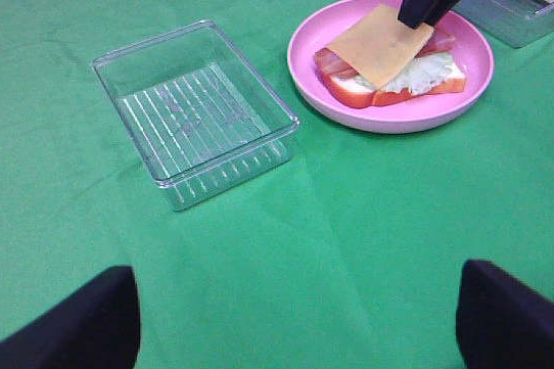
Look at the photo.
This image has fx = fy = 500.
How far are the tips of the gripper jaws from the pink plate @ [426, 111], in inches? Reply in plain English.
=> Close to 16.3 inches.
